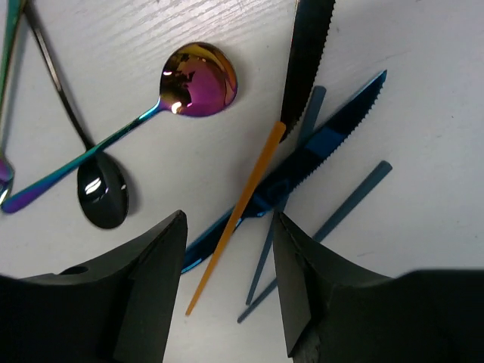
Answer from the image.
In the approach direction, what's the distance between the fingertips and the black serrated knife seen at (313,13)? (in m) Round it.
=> 0.09
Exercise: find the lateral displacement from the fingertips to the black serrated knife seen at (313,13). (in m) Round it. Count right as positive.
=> 0.04
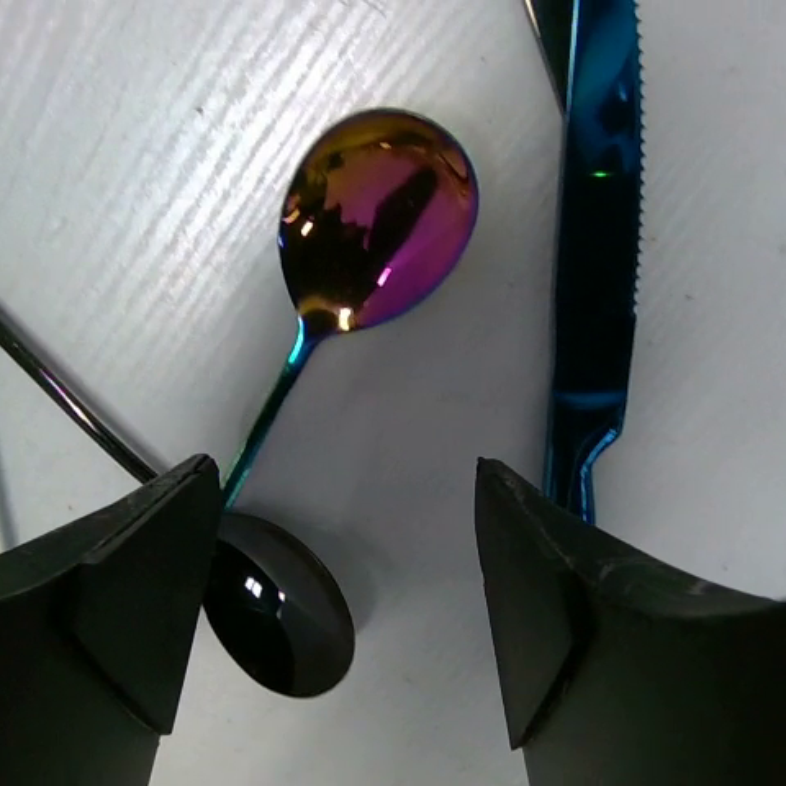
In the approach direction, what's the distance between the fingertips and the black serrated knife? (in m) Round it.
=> 0.06
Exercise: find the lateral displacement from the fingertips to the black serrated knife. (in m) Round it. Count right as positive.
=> 0.05
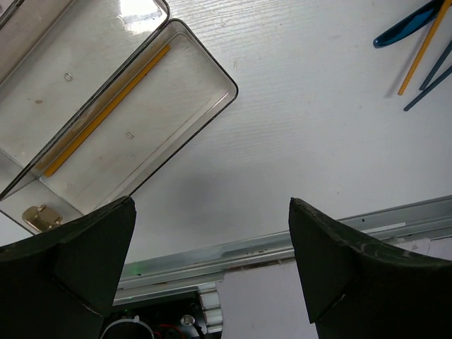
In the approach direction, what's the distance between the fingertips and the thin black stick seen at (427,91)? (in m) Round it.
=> 0.18
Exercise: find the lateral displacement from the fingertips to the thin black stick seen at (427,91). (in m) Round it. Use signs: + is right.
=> 0.23
